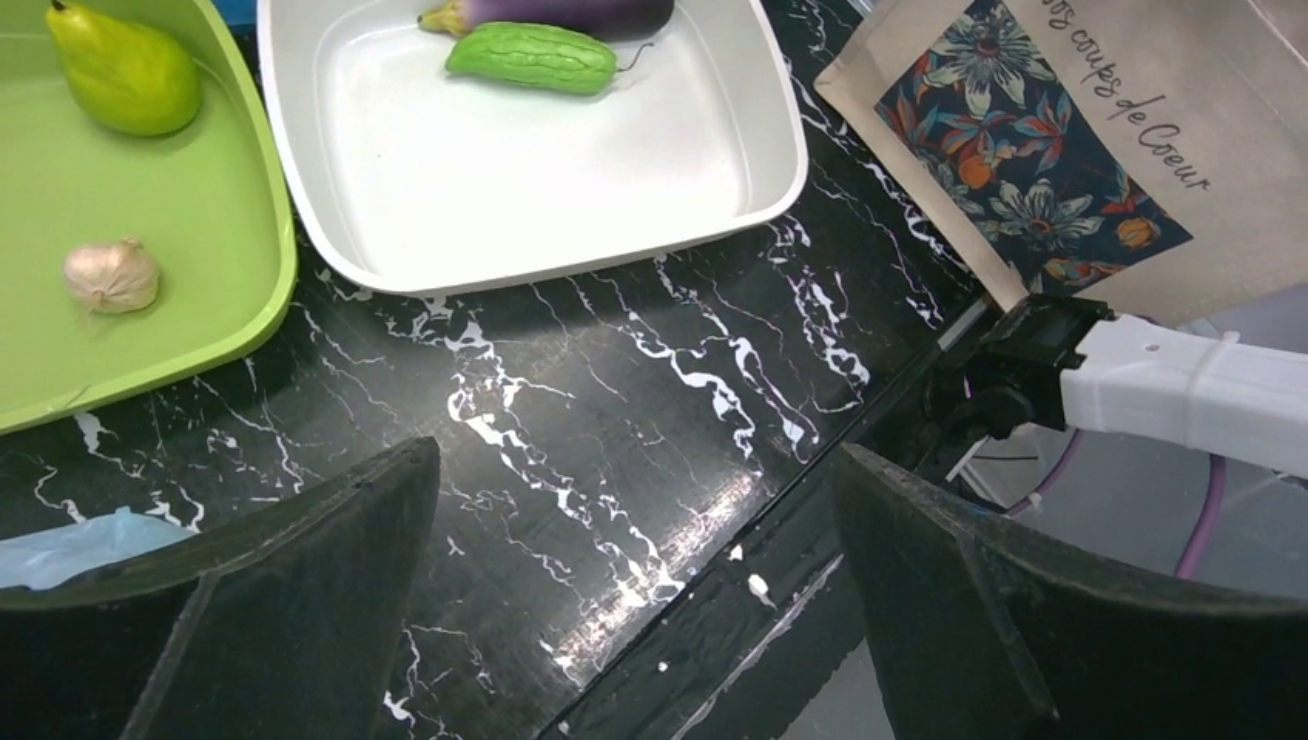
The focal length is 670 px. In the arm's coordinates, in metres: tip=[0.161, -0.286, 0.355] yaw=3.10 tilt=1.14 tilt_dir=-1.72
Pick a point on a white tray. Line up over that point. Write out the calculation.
White tray: at (771, 139)
Spot straight below the gripper: (531, 516)
Error right in the picture ~ 0.171 m
Error up in the picture ~ 0.288 m
Picture right, in the arm's axes = (cos(yaw), sin(yaw)) = (cos(3.10), sin(3.10)) = (-0.999, 0.042)
Picture up, in the arm's axes = (-sin(yaw), cos(yaw)) = (-0.042, -0.999)
Move = error right * picture right + error up * picture up = 0.171 * (-0.999, 0.042) + 0.288 * (-0.042, -0.999) = (-0.183, -0.281) m
Goal = tip + move = (0.161, -0.286) + (-0.183, -0.281) = (-0.022, -0.567) m
Length of the move = sqrt((-0.183)**2 + (-0.281)**2) = 0.335 m
Lined up before the move (within 0.02 m)? 0.335 >= 0.02, so no
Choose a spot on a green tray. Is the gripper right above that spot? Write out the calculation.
Green tray: at (262, 262)
Spot straight below the gripper: (531, 516)
Error right in the picture ~ -0.194 m
Error up in the picture ~ 0.172 m
Picture right, in the arm's axes = (cos(yaw), sin(yaw)) = (cos(3.10), sin(3.10)) = (-0.999, 0.042)
Picture up, in the arm's axes = (-sin(yaw), cos(yaw)) = (-0.042, -0.999)
Move = error right * picture right + error up * picture up = -0.194 * (-0.999, 0.042) + 0.172 * (-0.042, -0.999) = (0.187, -0.180) m
Goal = tip + move = (0.161, -0.286) + (0.187, -0.180) = (0.348, -0.466) m
Length of the move = sqrt(0.187**2 + (-0.180)**2) = 0.260 m
Lined up (within 0.02 m)? 0.260 >= 0.02, so no
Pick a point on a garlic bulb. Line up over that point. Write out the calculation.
Garlic bulb: at (111, 275)
Spot straight below the gripper: (531, 516)
Error right in the picture ~ -0.267 m
Error up in the picture ~ 0.142 m
Picture right, in the arm's axes = (cos(yaw), sin(yaw)) = (cos(3.10), sin(3.10)) = (-0.999, 0.042)
Picture up, in the arm's axes = (-sin(yaw), cos(yaw)) = (-0.042, -0.999)
Move = error right * picture right + error up * picture up = -0.267 * (-0.999, 0.042) + 0.142 * (-0.042, -0.999) = (0.261, -0.153) m
Goal = tip + move = (0.161, -0.286) + (0.261, -0.153) = (0.422, -0.439) m
Length of the move = sqrt(0.261**2 + (-0.153)**2) = 0.303 m
Lined up before the move (within 0.02 m)? 0.303 >= 0.02, so no
